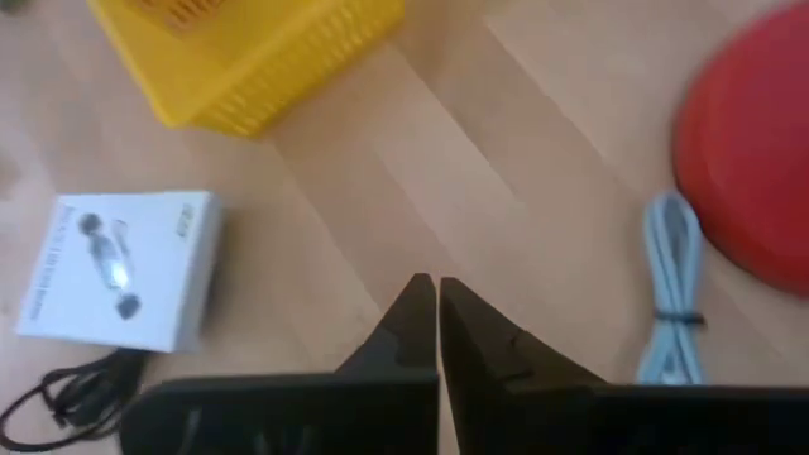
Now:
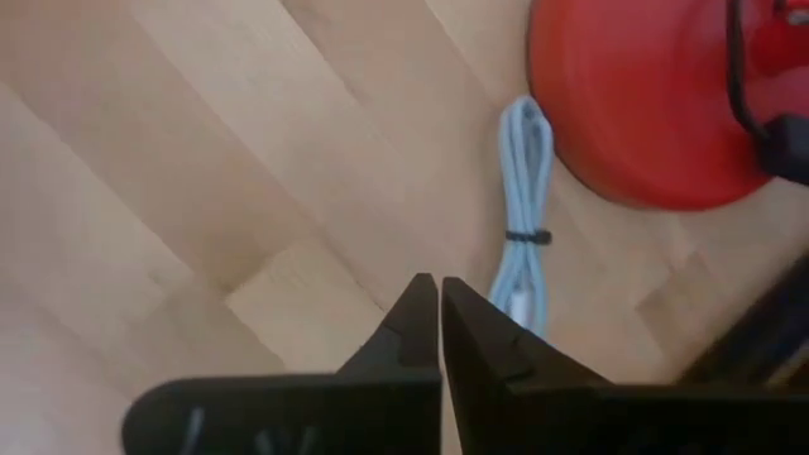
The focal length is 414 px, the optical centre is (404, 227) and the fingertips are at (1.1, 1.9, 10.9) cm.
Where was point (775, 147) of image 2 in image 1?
out of view
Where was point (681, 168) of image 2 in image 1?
out of view
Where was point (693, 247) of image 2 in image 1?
out of view
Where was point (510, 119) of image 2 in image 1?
[652, 210]
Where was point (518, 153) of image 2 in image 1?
[661, 239]
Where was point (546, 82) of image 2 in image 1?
[692, 181]
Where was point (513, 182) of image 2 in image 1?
[659, 266]
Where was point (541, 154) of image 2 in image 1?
[688, 241]
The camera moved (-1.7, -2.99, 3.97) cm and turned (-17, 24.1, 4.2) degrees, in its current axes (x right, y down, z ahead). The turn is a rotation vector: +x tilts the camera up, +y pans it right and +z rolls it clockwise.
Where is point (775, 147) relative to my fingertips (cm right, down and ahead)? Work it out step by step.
In image 1: out of view, so can't triangulate
Depth ≈ 17.3 cm
Right of the camera ≈ 15.7 cm
Down from the camera ≈ -3.4 cm
From the fingertips = (right, down, depth) − fingertips = (15.7, -3.4, 17.3) − (1.1, 1.9, 10.9) = (14.6, -5.3, 6.4) cm
Between the fingers? no
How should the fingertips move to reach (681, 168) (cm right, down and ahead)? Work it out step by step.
In image 1: out of view, so can't triangulate
Depth ≈ 17.7 cm
Right of the camera ≈ 12.0 cm
Down from the camera ≈ -2.5 cm
From the fingertips = (right, down, depth) − fingertips = (12.0, -2.5, 17.7) − (1.1, 1.9, 10.9) = (10.9, -4.4, 6.8) cm
Between the fingers? no
